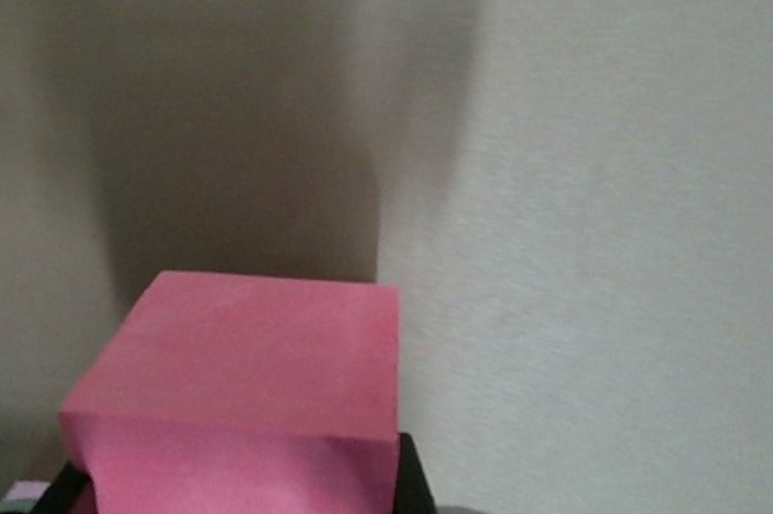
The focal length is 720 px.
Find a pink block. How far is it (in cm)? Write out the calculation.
Pixel: (229, 424)
Endpoints: (78, 463), (395, 463)
Apparent size = 395 - 78 = 317 px
Physical size ≈ 5.6 cm
Depth = focal length × physical size / apparent size = 720 × 5.6 / 317 = 12.7 cm
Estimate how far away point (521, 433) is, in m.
0.208
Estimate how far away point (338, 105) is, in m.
0.180
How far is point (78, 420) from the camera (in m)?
0.125
